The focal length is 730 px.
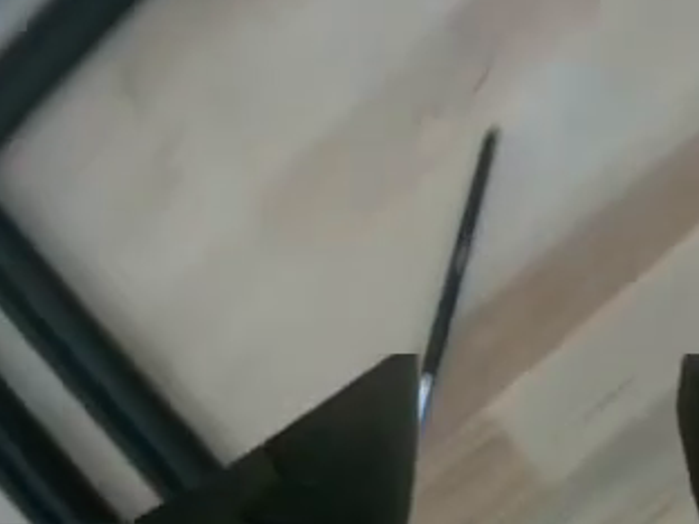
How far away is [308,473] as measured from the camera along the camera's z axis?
0.07 meters

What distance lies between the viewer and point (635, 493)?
283mm

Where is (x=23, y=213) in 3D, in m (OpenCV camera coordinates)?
(-0.143, -0.022, 0.361)

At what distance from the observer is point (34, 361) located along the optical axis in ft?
1.15

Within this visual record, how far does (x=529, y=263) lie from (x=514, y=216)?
0.81 inches

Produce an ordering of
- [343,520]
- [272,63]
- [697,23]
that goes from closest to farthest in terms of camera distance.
1. [343,520]
2. [697,23]
3. [272,63]

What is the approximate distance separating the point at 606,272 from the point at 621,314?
0.02 metres

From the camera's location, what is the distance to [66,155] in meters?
0.35

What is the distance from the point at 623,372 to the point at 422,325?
0.283 feet

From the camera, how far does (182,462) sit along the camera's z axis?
331 mm

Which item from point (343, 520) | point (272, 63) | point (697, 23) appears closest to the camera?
point (343, 520)

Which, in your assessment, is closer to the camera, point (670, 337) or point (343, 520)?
point (343, 520)

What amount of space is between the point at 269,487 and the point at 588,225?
0.24 m

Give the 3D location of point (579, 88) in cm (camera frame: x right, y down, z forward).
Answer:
(9.2, -7.0, 28.2)

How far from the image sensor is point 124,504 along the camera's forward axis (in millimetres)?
342

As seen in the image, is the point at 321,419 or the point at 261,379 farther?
the point at 261,379

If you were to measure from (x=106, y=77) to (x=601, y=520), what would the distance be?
0.29 meters

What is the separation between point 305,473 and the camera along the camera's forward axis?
69 mm

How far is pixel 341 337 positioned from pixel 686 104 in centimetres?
17.3

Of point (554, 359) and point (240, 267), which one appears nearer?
point (554, 359)

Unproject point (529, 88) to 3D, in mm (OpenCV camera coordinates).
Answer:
(73, -71, 288)

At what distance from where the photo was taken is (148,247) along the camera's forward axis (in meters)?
0.34

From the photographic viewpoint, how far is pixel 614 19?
276 mm
